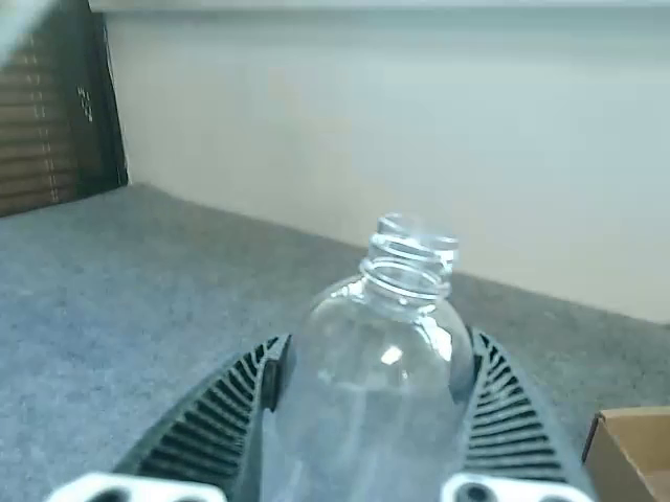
Q: Range to the surface at column 37, row 203?
A: 66.0 centimeters
Q: how far away is the surface at column 96, row 185 from the camera in this shot
A: 71.8 centimeters
Q: For my depth test, please say which of the surface at column 241, row 364 and the surface at column 179, row 163 is the farther object.
A: the surface at column 179, row 163
Q: Figure out whether the surface at column 583, row 416 or the surface at column 347, row 170 is nearer the camera.
A: the surface at column 583, row 416
Q: Checking: how far is the surface at column 406, row 119 from the surface at column 583, row 416?
A: 30.5 centimeters
Q: Tell me how far into the scene the surface at column 406, row 119 sits, measured from the camera.
A: 47.1 centimeters
Q: Work out how far the surface at column 179, row 163 is from the surface at column 347, row 170.
A: 28.3 centimeters
